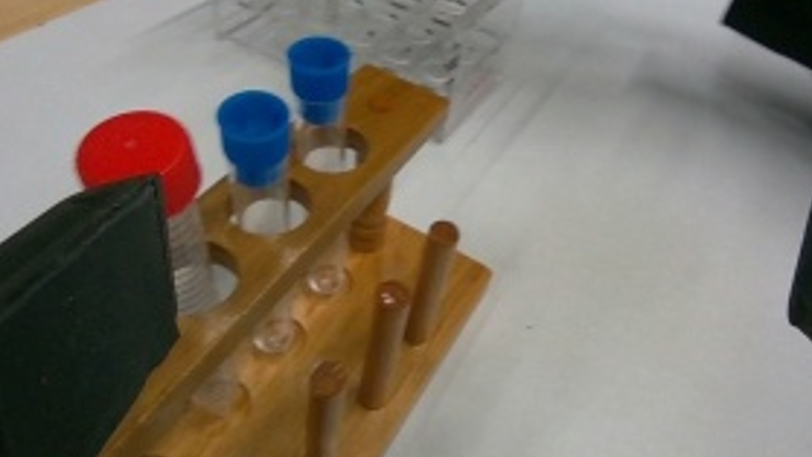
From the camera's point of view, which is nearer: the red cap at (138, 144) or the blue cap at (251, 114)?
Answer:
The red cap.
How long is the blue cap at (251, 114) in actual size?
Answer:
2 centimetres.
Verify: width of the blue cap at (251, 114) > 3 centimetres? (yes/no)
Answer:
No.
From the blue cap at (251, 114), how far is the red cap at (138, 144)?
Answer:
3 centimetres.
